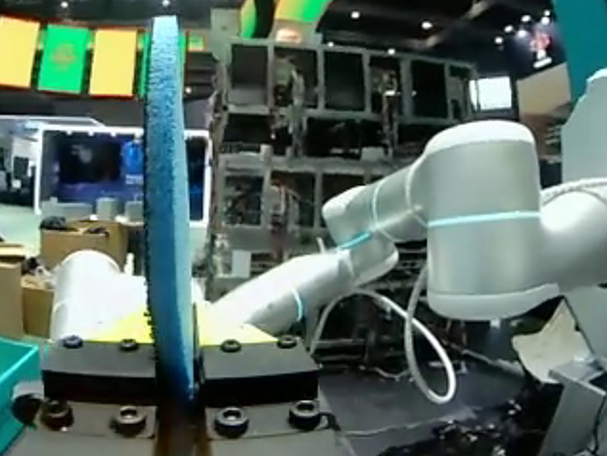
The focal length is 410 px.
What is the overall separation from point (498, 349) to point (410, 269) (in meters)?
1.080

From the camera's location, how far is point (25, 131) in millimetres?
5655

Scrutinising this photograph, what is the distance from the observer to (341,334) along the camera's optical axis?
270.1 cm

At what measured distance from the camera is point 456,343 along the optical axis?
287.0 centimetres

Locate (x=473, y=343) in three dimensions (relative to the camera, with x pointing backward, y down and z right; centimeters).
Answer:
(-293.5, 94.3, 138.3)

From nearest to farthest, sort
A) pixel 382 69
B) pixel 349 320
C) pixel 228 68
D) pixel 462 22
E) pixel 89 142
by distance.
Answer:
1. pixel 228 68
2. pixel 382 69
3. pixel 349 320
4. pixel 89 142
5. pixel 462 22

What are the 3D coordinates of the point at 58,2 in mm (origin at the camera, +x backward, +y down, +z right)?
(-5566, -4078, -4353)

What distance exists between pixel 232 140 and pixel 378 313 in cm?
151.6

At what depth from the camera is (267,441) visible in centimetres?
7.2

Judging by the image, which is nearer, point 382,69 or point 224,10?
point 382,69

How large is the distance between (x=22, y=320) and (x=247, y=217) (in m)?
1.818

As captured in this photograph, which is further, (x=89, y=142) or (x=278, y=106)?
(x=89, y=142)

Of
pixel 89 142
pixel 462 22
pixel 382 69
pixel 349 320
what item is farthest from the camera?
pixel 462 22

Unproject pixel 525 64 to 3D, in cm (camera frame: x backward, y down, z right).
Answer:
(-646.9, -274.1, 444.4)

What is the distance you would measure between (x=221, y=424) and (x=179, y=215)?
4.4 centimetres

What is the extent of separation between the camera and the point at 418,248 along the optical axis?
2.723 metres

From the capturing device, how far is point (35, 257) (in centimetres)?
282.9

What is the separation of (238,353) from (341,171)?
234.5 cm

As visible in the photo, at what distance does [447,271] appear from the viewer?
354 mm

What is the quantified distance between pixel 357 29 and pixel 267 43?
5.585 meters

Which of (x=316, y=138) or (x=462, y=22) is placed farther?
(x=462, y=22)

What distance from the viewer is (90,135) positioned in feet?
19.461

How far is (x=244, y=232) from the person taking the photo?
2440mm
